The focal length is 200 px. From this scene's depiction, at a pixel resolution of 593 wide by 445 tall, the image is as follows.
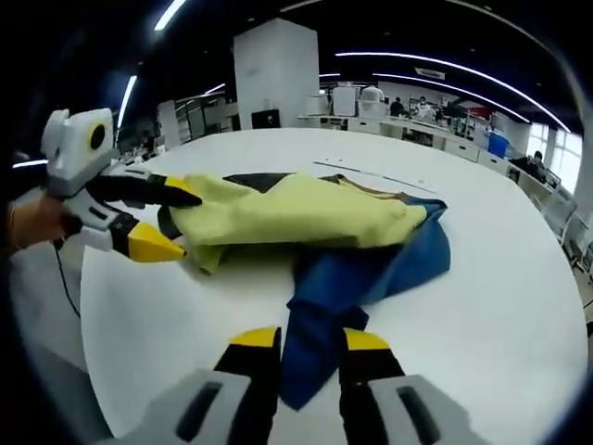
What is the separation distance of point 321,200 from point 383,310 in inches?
4.45

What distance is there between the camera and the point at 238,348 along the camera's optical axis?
0.279ft

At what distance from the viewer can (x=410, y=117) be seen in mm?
3989

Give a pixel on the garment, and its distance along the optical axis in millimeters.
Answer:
[306,222], 164 millimeters

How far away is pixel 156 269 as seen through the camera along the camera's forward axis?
18.8 cm

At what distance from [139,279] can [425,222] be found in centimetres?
35.1

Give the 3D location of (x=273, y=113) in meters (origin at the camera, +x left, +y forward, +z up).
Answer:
(0.429, 2.218, 1.670)

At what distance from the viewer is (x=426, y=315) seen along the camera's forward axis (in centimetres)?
13.5

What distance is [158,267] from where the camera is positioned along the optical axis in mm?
191

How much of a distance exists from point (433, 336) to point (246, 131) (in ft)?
5.050

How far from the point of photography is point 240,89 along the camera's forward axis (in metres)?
2.324

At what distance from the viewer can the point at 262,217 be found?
0.163 metres

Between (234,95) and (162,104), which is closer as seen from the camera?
(234,95)

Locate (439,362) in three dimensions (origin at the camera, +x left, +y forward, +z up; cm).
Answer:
(-10.2, 10.0, -9.4)

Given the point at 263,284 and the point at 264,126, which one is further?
the point at 264,126

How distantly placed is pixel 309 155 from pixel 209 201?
401 mm

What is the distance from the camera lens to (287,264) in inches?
7.60

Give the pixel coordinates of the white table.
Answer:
[500, 306]

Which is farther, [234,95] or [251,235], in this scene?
[234,95]
